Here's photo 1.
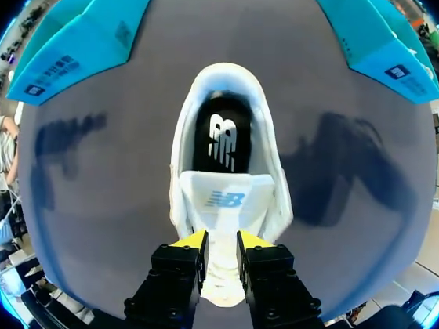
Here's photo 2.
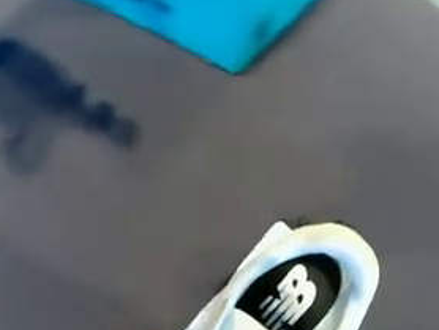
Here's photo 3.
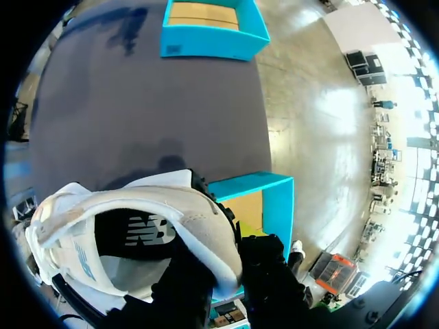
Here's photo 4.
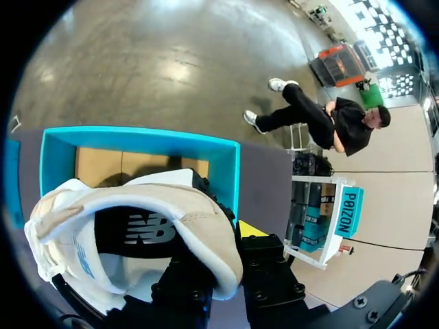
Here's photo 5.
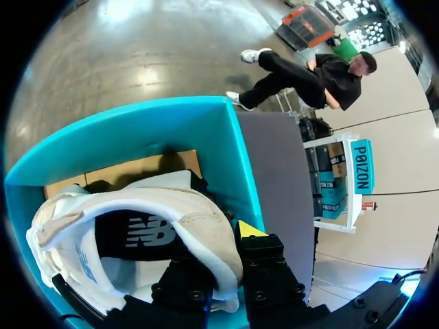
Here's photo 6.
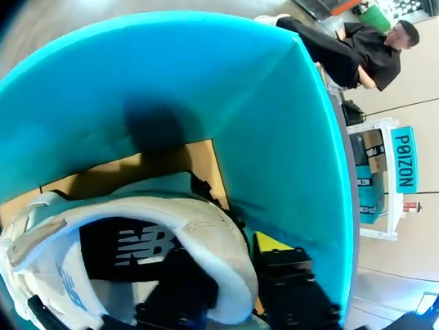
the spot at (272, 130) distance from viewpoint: 3.5 inches
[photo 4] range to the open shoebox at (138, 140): 7.5 inches
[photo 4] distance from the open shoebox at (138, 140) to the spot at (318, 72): 135.7 inches
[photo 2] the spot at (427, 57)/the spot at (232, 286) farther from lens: The spot at (427, 57)
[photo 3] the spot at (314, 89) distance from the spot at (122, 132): 96.9 inches
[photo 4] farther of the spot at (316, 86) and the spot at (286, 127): The spot at (316, 86)
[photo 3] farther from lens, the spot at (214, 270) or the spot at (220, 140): The spot at (220, 140)
